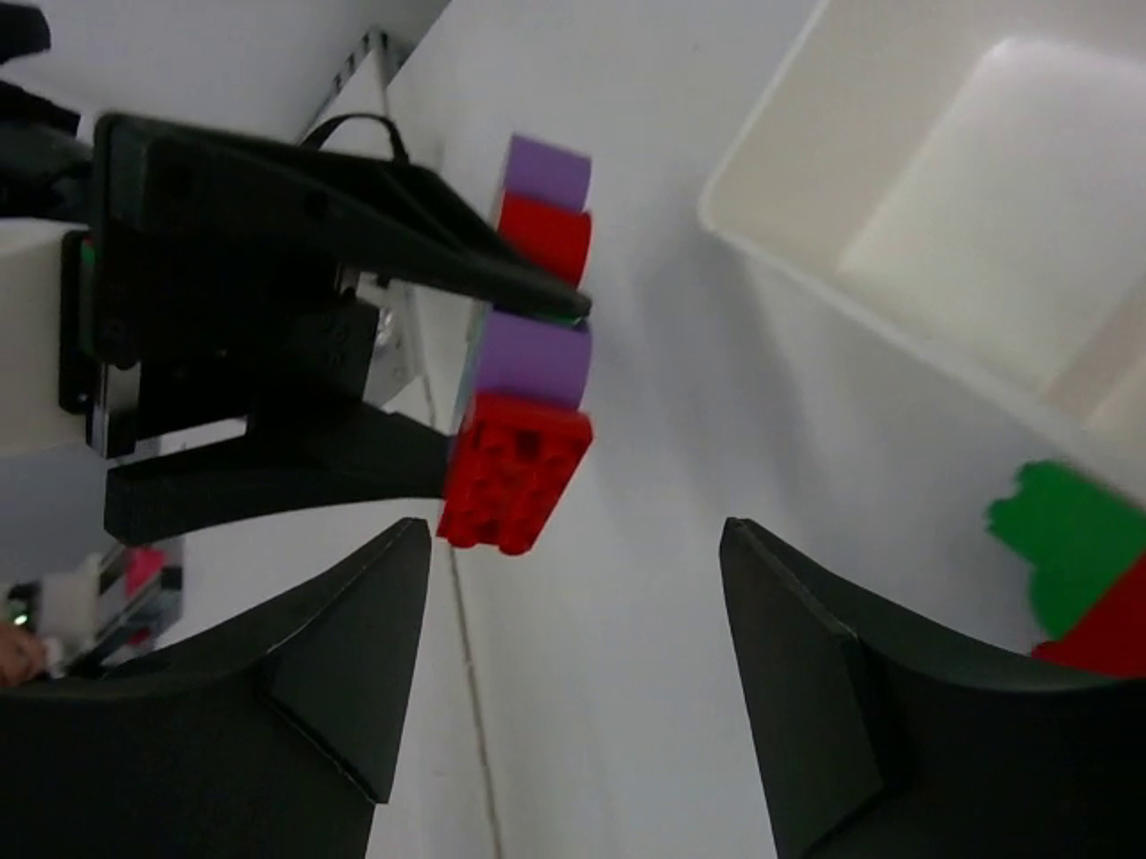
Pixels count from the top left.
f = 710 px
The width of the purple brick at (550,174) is 3.0 cm.
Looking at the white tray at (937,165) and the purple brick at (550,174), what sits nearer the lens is the purple brick.
